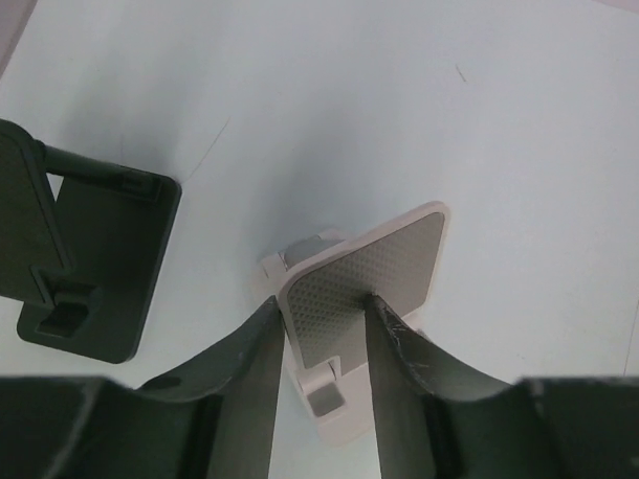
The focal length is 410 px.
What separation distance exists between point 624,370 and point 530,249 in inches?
3.55

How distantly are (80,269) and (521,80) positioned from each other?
0.997 ft

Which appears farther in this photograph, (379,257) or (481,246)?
(481,246)

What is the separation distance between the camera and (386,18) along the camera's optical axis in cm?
27.2

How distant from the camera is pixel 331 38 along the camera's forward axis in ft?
0.892

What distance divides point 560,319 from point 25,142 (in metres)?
0.276

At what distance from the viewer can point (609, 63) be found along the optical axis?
0.260m

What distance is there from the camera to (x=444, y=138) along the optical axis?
10.22 inches

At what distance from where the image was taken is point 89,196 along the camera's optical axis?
0.846 feet

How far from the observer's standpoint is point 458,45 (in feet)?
0.875

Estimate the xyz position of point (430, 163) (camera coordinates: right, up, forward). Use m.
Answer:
(0.070, 0.048, 0.258)

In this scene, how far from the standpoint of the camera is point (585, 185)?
251 millimetres

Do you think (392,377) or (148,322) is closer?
(392,377)

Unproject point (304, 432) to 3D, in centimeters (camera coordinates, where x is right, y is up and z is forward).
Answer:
(-0.9, -11.6, 24.2)

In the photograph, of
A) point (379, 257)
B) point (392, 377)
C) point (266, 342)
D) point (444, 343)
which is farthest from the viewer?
point (444, 343)

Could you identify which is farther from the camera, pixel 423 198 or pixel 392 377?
pixel 423 198

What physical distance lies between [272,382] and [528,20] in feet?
0.925

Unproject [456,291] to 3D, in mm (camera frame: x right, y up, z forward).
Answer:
(84, -32, 248)

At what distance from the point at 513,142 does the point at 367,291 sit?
0.175 m

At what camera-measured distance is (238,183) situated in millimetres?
263

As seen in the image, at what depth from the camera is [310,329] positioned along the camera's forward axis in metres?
0.144

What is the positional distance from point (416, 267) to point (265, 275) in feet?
0.391

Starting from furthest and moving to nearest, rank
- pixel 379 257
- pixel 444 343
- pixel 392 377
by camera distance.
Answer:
1. pixel 444 343
2. pixel 379 257
3. pixel 392 377
